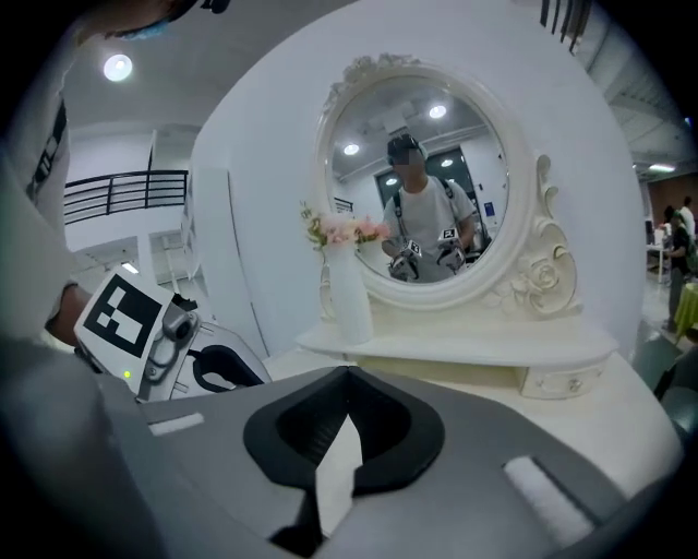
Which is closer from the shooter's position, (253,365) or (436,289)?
(253,365)

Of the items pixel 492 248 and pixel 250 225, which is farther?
pixel 250 225

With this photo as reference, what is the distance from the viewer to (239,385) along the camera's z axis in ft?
0.486

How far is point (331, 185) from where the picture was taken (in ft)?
1.518

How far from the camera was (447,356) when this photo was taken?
0.254m

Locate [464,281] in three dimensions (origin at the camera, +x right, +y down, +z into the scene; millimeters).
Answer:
(238, -5, 303)

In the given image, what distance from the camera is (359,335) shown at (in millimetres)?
376

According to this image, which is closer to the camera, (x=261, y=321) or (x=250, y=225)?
(x=250, y=225)

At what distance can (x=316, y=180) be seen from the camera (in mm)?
447

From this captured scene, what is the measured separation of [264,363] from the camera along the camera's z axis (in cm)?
39.3

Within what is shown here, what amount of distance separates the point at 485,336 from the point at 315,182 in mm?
583

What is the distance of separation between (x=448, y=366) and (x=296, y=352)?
395 mm

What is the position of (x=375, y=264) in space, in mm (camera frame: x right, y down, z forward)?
(78, -55, 484)

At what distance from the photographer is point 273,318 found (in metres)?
0.849

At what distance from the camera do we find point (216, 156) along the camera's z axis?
0.964 meters

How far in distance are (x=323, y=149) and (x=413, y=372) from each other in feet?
2.175

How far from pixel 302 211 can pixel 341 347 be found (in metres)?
0.328

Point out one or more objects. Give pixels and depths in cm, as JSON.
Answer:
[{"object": "raised shelf", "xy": [458, 348], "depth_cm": 25.9}]
